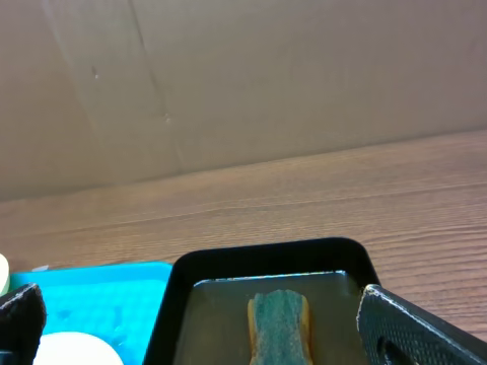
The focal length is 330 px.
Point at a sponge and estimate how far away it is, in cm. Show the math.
Location: (278, 308)
Endpoints: (249, 328), (310, 327)
Span in pixels = √((310 - 249)² + (328 - 327)²) = 61 px
Actual span ≈ 5.0 cm
Distance from the camera = focal length · actual span / span in pixels = 330 · 5.0 / 61 = 27.0 cm
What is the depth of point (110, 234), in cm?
52.0
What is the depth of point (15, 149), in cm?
69.8
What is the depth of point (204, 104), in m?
0.59
